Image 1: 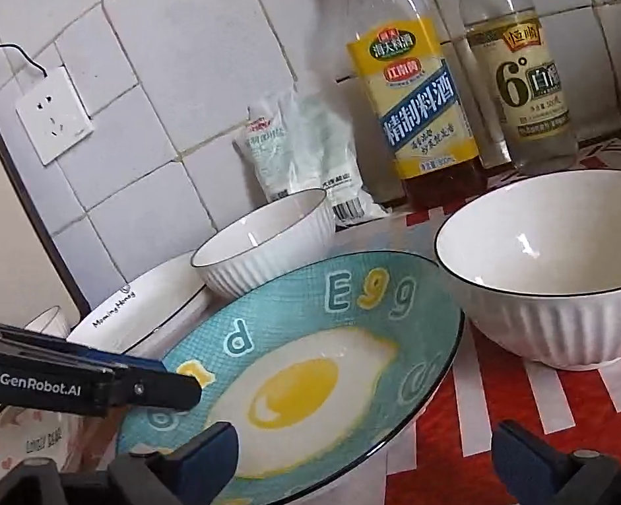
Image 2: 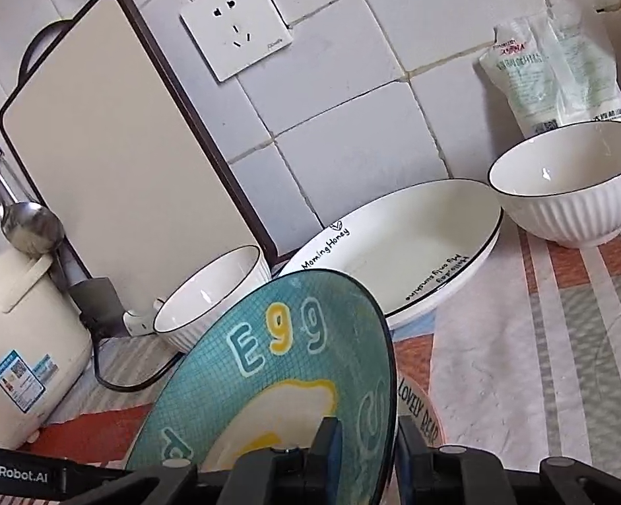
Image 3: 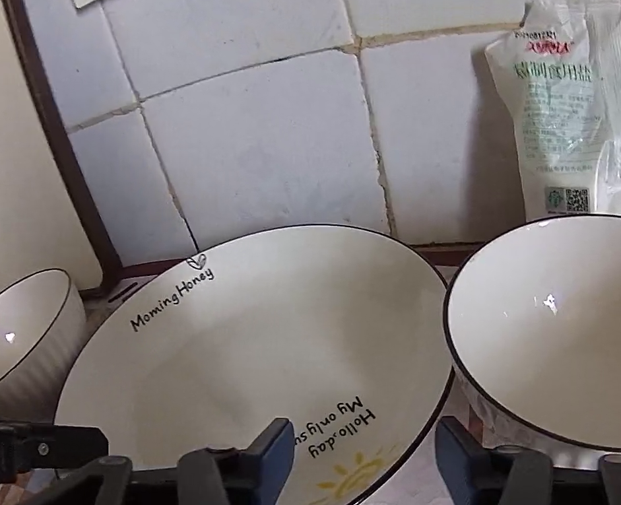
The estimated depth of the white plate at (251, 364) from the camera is 247 mm.
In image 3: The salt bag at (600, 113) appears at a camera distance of 205 mm.
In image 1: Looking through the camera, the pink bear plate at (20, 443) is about 330 mm away.
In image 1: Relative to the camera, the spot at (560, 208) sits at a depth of 224 mm.
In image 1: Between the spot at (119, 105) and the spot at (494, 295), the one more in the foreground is the spot at (494, 295).
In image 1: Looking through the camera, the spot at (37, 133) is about 518 mm away.
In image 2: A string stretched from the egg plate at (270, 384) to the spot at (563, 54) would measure 362 mm.
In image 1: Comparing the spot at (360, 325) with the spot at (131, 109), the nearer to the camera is the spot at (360, 325).
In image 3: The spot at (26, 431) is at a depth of 158 mm.
